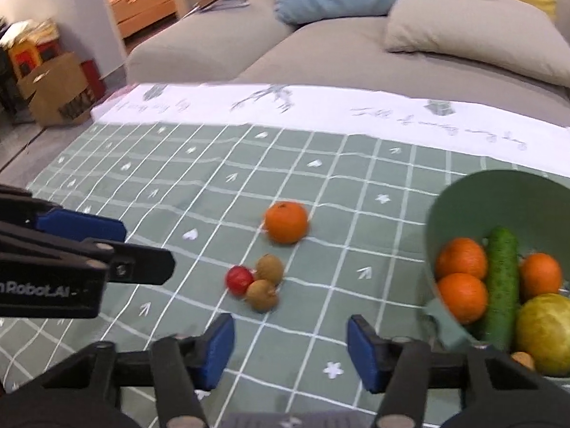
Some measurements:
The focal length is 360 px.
Which way should a virtual pan shift the view, left or right, so that the cucumber at column 503, row 278 drifts toward the centre? Answer: right
If I tell you to grab whichever is farther right in the image, which do you take, the cucumber at column 503, row 278 or the small brown fruit at column 261, row 295? Answer: the cucumber
Hit the green colander bowl at column 551, row 219 sideways toward the nearest side edge of the frame. Which way is that, right or left? Answer: right
Is a small cleared corner of the counter enough for the cardboard box at column 56, row 92 if it's enough for the small brown fruit at column 261, row 295? Answer: no
Suppose the robot's fingers can barely span the cardboard box at column 56, row 92. Would they span the small brown fruit at column 261, row 295? Answer: yes
To slide the green colander bowl at column 551, row 219 away from the centre of the photo, which side of it should you push on, left or right? Answer: left
